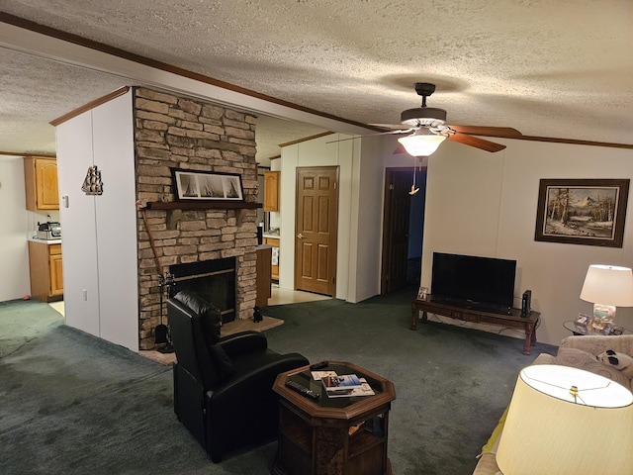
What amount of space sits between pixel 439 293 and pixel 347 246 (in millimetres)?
1671

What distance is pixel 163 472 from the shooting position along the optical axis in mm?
2297

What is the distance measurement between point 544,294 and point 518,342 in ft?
2.03

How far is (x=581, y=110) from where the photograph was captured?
2.75 m

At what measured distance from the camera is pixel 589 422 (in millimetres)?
962

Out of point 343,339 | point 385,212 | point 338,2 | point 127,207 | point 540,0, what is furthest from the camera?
point 385,212

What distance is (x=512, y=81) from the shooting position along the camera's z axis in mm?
2398

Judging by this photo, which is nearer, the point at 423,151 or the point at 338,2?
the point at 338,2

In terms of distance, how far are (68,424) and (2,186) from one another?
15.2 ft

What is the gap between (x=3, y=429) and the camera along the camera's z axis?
105 inches

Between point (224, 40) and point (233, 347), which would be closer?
point (224, 40)

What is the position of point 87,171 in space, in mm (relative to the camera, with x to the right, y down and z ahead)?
(-2385, -685, 4215)

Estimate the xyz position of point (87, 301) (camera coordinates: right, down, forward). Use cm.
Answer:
(-251, 70, 444)

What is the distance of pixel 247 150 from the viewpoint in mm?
4594

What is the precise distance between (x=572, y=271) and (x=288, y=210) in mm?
4153

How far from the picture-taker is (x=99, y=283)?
4230 millimetres

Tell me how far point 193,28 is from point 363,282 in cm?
465

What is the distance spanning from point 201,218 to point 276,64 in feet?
6.30

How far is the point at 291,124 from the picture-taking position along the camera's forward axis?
5359 mm

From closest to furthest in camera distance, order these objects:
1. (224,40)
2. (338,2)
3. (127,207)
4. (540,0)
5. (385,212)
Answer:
1. (540,0)
2. (338,2)
3. (224,40)
4. (127,207)
5. (385,212)

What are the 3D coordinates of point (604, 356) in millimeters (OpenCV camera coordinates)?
(1862, 770, 2613)

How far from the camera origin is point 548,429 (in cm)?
101

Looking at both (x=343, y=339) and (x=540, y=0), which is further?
(x=343, y=339)
